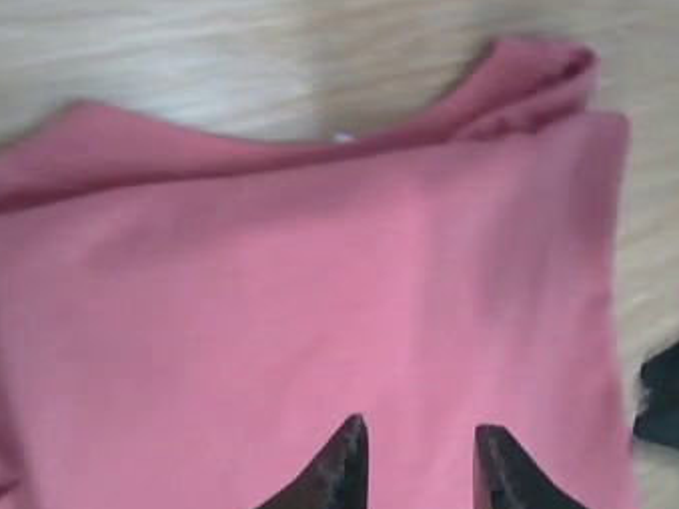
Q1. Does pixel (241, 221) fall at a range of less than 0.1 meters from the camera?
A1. No

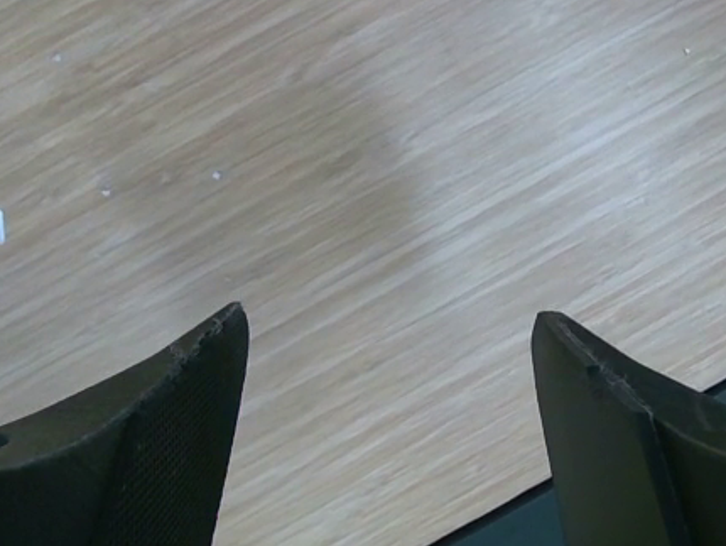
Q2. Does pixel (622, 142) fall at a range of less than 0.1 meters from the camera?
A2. No

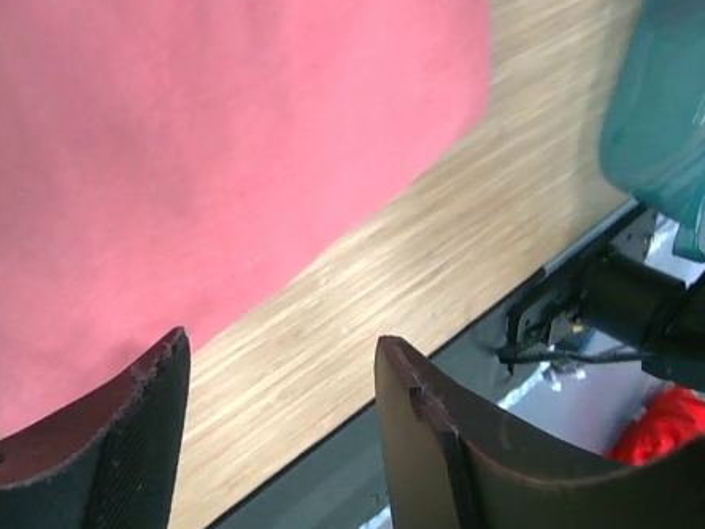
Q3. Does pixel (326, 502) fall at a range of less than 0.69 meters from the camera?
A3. Yes

